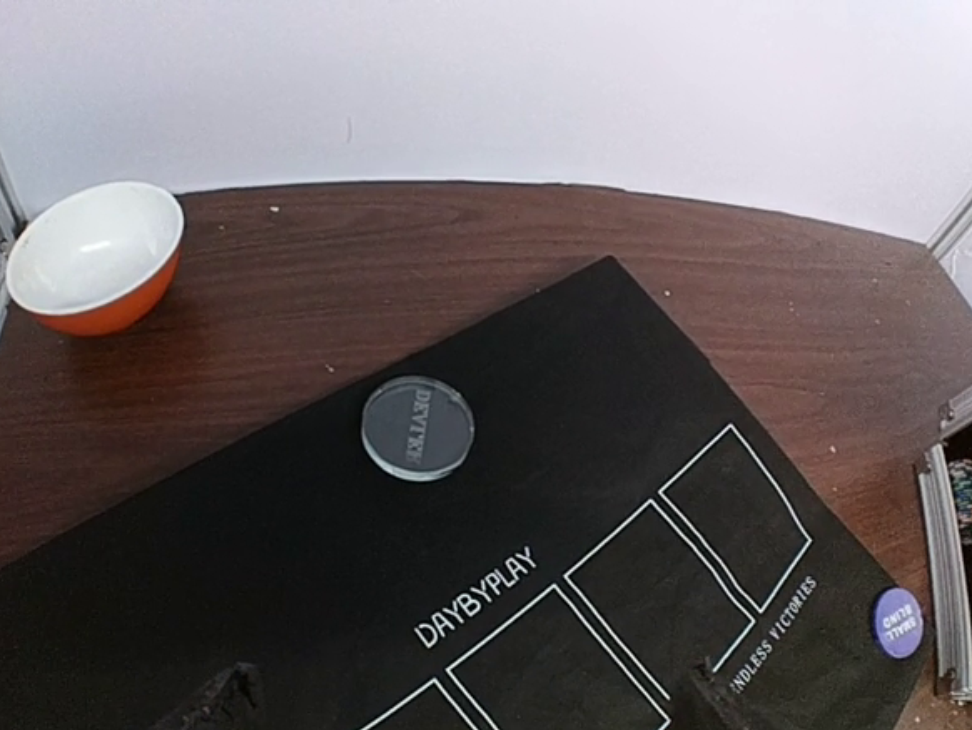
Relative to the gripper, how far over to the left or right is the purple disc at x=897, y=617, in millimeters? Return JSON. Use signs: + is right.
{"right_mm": 278}
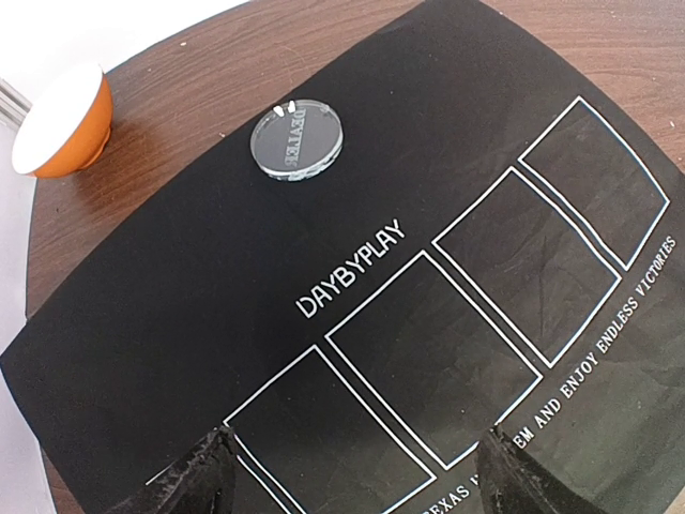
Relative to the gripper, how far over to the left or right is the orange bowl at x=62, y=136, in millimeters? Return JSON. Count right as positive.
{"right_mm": -232}
